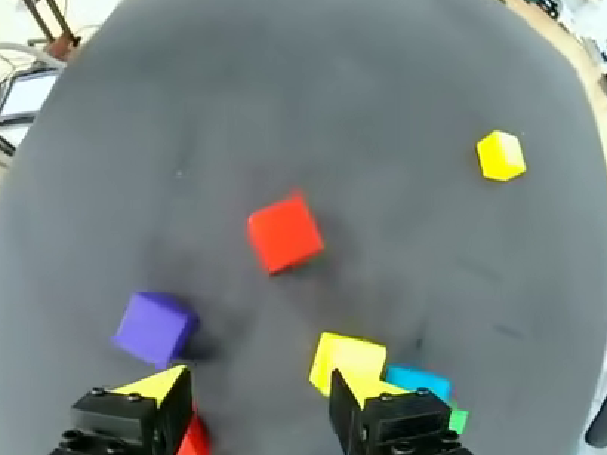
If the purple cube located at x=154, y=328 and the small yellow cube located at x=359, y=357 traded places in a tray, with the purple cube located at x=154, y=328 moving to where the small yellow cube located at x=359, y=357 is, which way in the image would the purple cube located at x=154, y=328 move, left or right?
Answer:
right
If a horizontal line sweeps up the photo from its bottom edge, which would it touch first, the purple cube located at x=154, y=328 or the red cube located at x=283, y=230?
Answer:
the purple cube
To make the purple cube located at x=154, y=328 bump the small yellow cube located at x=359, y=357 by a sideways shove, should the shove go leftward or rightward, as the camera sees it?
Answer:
rightward
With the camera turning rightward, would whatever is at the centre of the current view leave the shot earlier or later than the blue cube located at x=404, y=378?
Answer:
earlier
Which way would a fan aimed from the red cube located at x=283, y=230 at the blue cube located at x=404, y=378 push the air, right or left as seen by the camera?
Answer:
right
